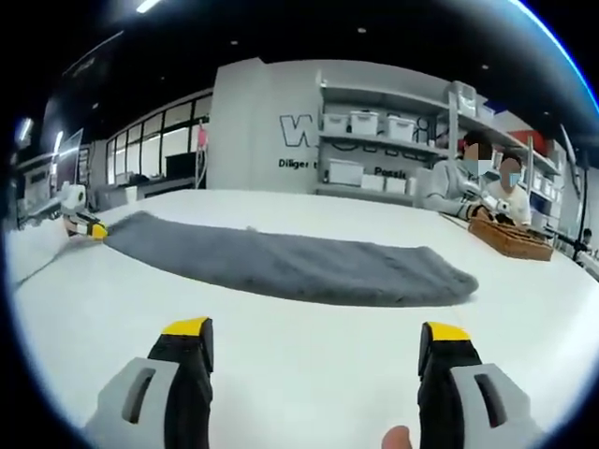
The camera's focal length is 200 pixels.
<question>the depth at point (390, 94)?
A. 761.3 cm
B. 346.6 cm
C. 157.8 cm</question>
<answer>C</answer>
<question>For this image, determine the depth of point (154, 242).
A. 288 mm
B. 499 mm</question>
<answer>A</answer>
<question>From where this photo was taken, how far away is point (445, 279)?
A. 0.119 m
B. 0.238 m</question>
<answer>B</answer>
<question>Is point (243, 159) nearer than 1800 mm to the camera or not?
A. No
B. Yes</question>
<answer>A</answer>
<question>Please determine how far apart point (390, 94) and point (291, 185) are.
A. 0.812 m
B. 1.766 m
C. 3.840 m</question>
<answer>B</answer>
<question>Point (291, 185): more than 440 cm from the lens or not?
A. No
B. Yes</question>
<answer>A</answer>
